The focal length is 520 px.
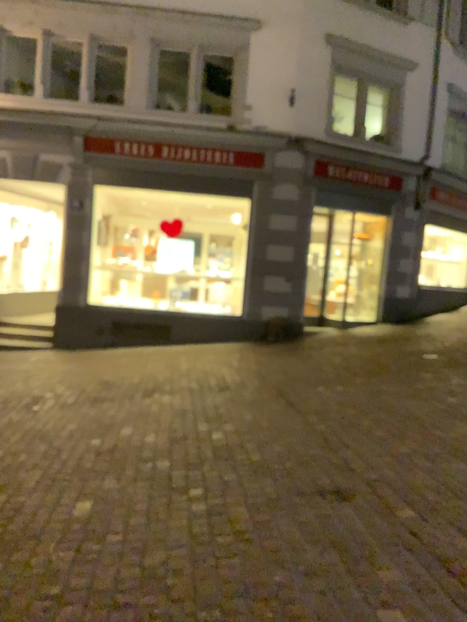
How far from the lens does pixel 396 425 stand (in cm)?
417

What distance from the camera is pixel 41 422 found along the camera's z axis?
4.66 meters

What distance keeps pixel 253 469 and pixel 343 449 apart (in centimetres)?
71

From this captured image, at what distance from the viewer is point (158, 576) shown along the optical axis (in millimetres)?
2201

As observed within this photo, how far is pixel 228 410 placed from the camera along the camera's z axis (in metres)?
4.82

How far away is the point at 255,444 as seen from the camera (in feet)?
12.6

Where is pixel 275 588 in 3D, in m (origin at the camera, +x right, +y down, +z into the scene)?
(0.17, 1.13, 2.08)

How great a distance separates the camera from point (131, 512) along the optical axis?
281cm

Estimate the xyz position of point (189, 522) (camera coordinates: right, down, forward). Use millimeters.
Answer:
(-219, 1115, 2668)

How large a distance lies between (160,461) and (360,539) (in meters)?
1.57

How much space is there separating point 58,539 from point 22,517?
14.8 inches

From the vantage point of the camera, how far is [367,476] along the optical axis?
3.19 meters

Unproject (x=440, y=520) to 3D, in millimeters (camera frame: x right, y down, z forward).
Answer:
(1038, 1079, 2613)

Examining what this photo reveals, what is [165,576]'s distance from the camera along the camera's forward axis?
86.6 inches

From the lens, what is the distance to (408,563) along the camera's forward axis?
2223 millimetres
